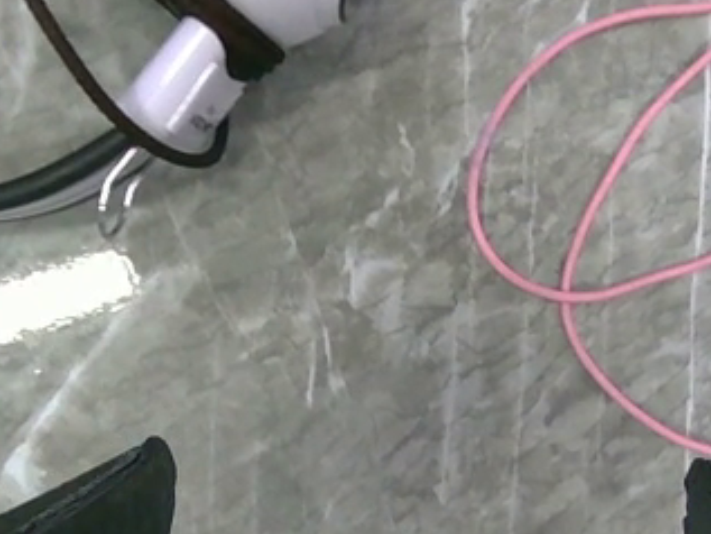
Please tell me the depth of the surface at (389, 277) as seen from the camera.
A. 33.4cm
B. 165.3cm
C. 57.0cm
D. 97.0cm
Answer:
A. 33.4cm
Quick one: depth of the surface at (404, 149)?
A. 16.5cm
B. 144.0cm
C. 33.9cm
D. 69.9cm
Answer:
C. 33.9cm
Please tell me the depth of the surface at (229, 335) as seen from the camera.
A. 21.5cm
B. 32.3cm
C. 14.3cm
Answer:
B. 32.3cm
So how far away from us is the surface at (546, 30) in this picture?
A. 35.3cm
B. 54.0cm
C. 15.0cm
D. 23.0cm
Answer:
A. 35.3cm
